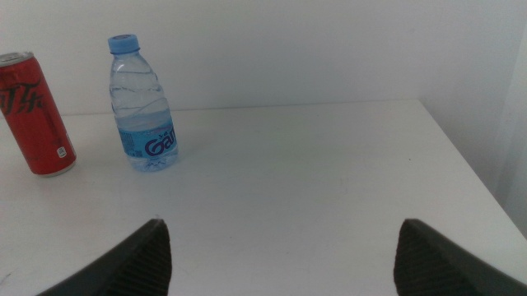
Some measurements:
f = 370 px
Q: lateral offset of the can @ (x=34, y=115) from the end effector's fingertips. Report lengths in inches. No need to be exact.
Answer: 11 inches to the left, roughly.
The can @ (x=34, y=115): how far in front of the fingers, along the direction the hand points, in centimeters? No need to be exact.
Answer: Approx. 33 centimeters.
